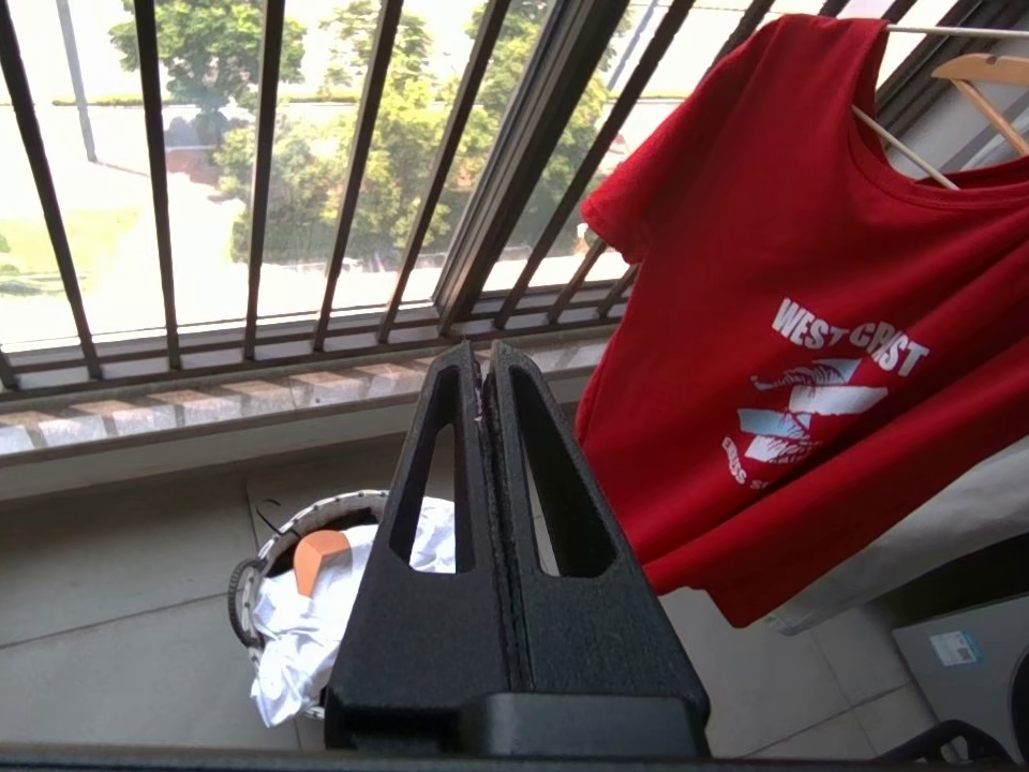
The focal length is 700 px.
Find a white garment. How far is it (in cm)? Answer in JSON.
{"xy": [301, 623], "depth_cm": 104.5}
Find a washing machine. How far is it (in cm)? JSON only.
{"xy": [1005, 657], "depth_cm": 142.7}
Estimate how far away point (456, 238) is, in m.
1.24
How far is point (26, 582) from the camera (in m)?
1.24
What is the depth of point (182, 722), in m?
1.20
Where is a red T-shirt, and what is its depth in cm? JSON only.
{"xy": [859, 336], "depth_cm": 55.1}
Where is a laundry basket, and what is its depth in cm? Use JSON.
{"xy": [348, 510], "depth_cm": 116.2}
